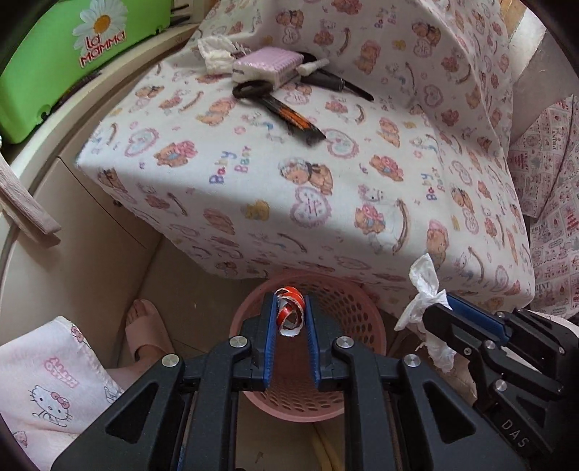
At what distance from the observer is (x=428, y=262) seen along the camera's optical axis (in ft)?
0.411

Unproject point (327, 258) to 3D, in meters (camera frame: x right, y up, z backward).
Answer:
(0.033, -0.014, -0.184)

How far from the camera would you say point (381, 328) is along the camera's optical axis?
32.1 cm

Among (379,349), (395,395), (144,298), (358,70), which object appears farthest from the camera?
(144,298)

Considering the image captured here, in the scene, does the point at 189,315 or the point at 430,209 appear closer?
the point at 430,209

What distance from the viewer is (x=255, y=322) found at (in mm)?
93

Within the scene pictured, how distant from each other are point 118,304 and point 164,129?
1.444 ft

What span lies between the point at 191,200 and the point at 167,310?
1.491 ft

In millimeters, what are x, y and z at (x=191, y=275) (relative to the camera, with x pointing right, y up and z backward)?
(-243, -84, -520)

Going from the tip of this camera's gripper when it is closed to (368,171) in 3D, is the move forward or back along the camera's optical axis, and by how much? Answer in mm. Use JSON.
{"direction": "forward", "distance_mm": 28}

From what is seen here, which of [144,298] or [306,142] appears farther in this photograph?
[144,298]

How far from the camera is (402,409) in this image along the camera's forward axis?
0.051 m

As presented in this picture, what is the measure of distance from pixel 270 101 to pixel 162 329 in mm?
513

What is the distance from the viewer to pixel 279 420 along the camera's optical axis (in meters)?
0.411

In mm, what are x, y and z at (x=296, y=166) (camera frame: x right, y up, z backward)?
(6, 54, -151)

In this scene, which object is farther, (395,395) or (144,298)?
(144,298)

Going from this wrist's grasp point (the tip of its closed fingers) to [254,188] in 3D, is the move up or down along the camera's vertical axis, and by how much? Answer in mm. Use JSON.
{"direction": "up", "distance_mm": 69}

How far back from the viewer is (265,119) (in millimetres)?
169

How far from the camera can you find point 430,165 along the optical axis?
0.563ft

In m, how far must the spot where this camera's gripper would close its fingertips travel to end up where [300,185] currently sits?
0.074

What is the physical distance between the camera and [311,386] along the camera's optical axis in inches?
15.00

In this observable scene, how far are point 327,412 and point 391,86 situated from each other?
46.8cm

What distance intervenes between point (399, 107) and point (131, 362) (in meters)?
0.746

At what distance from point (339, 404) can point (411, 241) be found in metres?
0.291

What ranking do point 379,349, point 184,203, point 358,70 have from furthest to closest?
point 379,349 > point 358,70 > point 184,203

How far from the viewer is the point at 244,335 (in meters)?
0.083

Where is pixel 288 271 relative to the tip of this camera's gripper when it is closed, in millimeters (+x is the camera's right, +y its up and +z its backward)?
(1, -11, -210)
